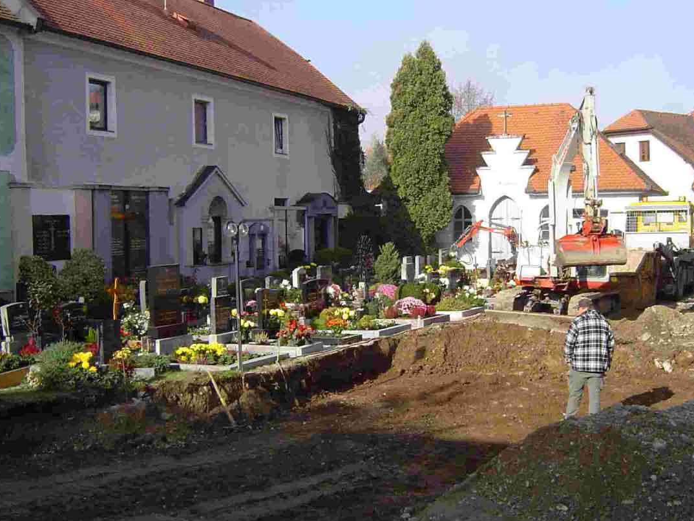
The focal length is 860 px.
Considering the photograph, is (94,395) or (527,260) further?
(527,260)

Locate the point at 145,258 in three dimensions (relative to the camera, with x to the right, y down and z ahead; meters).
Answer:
(-5.22, -0.04, 22.53)

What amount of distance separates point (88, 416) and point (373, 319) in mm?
8791

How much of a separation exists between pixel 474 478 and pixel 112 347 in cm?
794

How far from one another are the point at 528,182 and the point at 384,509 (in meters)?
28.2

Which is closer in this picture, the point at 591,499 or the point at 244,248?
the point at 591,499

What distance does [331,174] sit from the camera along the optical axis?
32.5 m

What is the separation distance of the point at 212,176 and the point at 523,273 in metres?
9.44

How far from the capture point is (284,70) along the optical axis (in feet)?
102

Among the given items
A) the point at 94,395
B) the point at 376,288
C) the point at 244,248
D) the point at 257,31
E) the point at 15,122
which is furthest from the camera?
the point at 257,31

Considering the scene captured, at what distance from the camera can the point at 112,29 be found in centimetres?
2222

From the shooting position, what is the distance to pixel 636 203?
3233 cm

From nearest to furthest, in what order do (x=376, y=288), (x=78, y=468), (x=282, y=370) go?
(x=78, y=468) → (x=282, y=370) → (x=376, y=288)

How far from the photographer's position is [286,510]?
8.71 m

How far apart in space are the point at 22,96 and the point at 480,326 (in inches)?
439

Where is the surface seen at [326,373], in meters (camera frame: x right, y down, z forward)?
(-0.36, 2.00, 15.29)

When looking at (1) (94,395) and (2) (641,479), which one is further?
(1) (94,395)

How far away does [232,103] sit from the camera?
26.8 meters

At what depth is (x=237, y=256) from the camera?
46.0 ft

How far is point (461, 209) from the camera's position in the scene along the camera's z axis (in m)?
36.5

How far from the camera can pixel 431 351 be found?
17.3 m

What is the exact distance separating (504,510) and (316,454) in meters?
4.28

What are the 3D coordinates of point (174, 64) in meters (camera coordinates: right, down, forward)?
(-4.75, -5.40, 23.92)
